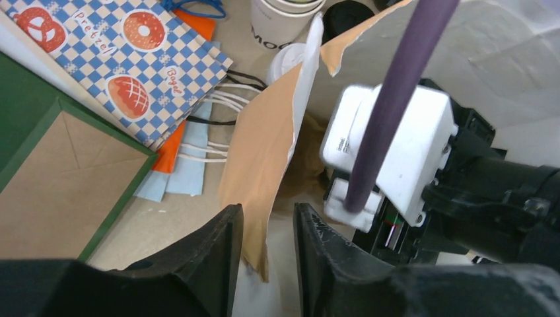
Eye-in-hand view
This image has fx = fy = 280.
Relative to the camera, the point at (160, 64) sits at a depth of 0.33 meters.
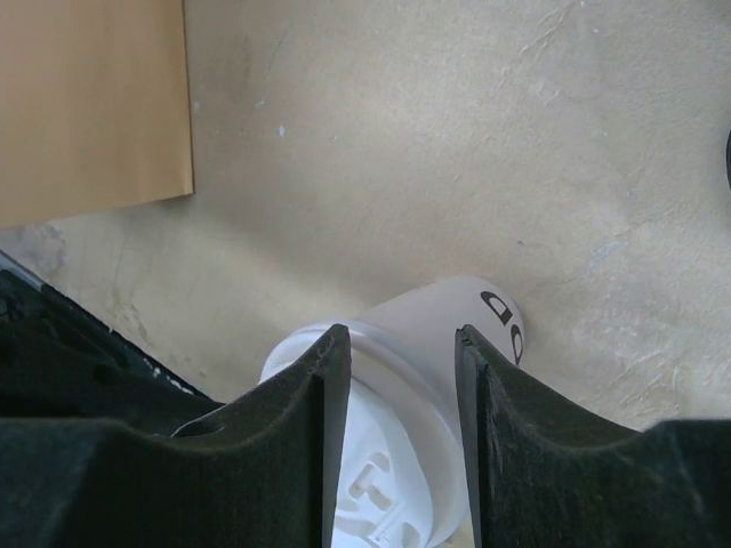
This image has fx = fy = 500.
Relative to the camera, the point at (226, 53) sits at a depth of 0.30 meters.
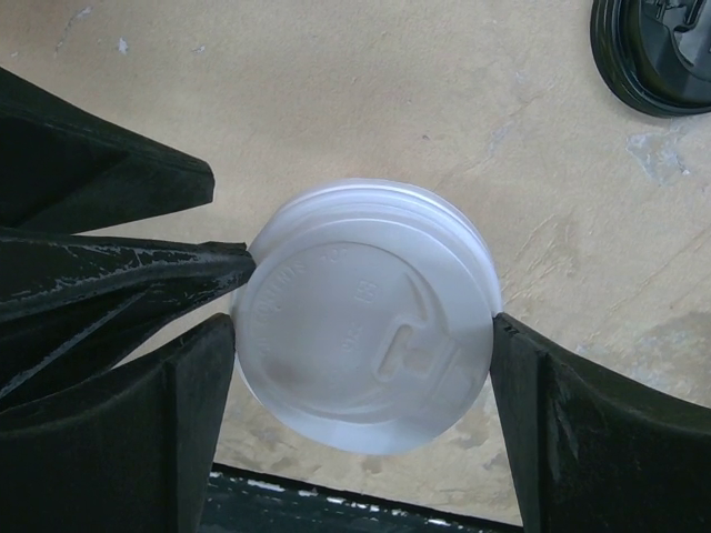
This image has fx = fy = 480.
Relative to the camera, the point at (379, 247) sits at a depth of 0.13 meters.
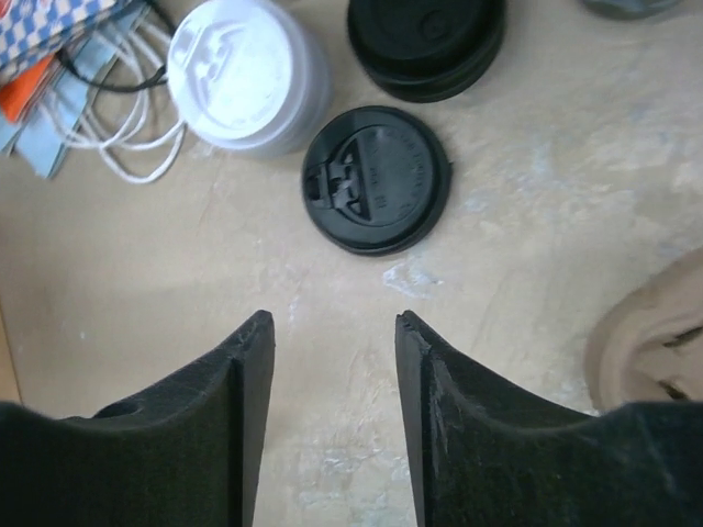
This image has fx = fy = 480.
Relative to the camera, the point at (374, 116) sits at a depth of 0.28 meters.
